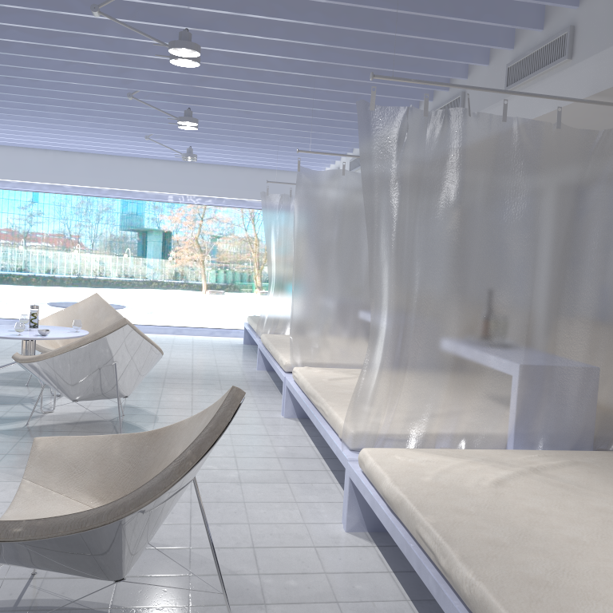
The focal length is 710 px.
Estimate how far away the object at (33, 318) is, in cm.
515.7
